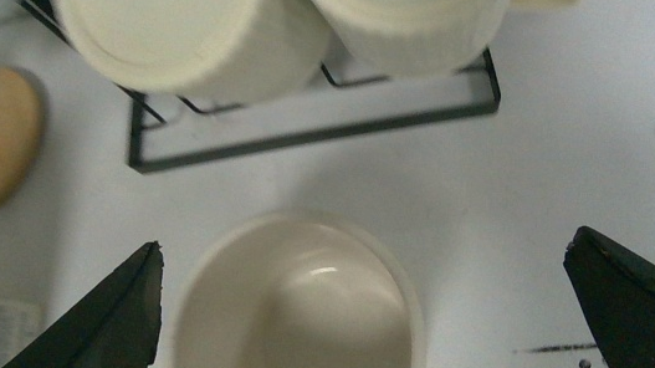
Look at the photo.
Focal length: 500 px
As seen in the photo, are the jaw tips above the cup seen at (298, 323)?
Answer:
Yes.
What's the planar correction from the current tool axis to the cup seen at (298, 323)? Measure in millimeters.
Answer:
The gripper should go 11 mm left and 143 mm down.
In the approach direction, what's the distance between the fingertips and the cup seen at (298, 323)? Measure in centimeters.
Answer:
Close to 9.6 cm.
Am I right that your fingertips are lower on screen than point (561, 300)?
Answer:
No.
